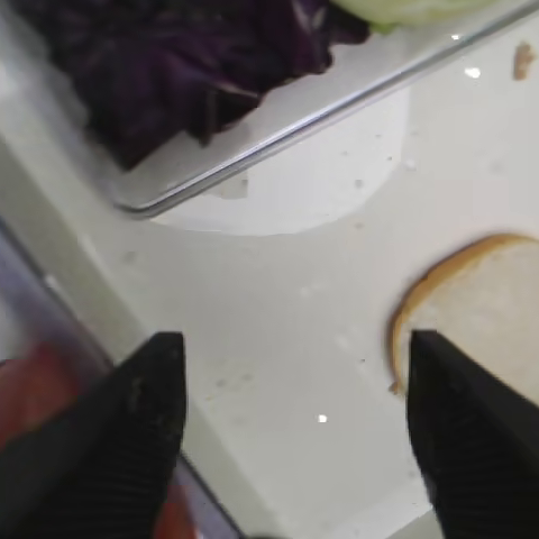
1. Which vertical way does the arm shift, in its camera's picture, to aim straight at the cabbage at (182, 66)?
Up.
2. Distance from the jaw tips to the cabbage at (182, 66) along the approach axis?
2.0 in.
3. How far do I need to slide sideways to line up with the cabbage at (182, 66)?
1.2 in to the left.
